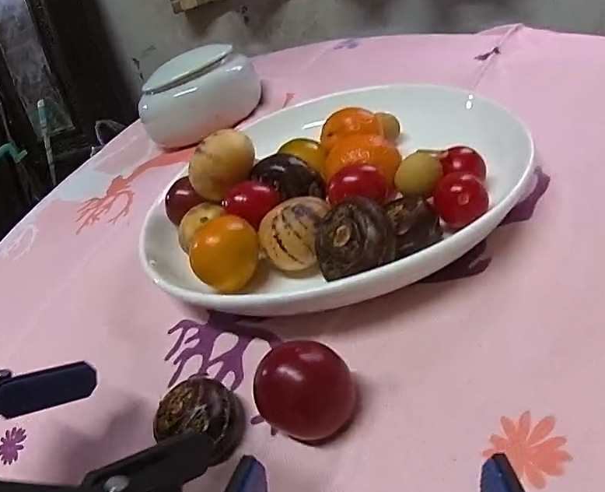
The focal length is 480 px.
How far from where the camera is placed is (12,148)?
1.52 metres

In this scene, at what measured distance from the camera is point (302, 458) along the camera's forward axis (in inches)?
7.10

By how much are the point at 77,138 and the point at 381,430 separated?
1576 millimetres

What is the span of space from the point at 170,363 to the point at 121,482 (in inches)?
5.18

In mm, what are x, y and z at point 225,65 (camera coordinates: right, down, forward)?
(-86, -197, 490)

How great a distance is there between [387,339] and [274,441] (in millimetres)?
70

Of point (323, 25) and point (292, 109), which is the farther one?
point (323, 25)

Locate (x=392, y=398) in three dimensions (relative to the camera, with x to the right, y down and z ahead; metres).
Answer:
(0.037, 0.063, 0.189)

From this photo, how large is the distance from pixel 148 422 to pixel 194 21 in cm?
131.6

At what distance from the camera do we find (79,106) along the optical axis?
54.27 inches

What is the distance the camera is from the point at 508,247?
0.23 m

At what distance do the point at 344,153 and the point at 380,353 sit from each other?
4.69 inches

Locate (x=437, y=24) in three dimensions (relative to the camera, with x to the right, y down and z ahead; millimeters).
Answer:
(278, -513, 972)

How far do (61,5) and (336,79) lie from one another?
1200mm

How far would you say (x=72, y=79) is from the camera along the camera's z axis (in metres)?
1.32

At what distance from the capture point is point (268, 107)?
0.51 metres

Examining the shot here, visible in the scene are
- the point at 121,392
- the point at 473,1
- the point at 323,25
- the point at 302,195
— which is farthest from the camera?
the point at 323,25

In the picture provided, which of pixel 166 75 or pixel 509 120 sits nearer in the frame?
pixel 509 120

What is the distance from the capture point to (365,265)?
0.690 feet

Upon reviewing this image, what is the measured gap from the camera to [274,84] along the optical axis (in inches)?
22.16

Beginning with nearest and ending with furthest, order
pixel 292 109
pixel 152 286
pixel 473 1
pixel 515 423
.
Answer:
pixel 515 423, pixel 152 286, pixel 292 109, pixel 473 1

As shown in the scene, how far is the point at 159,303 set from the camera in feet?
0.99

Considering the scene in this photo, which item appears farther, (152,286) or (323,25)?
(323,25)
